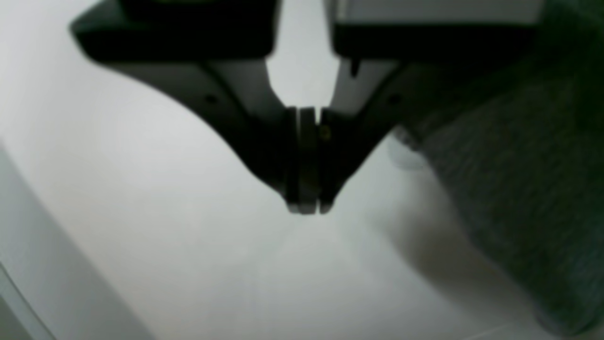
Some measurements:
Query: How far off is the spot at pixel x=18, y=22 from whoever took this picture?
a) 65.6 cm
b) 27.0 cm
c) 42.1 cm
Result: b
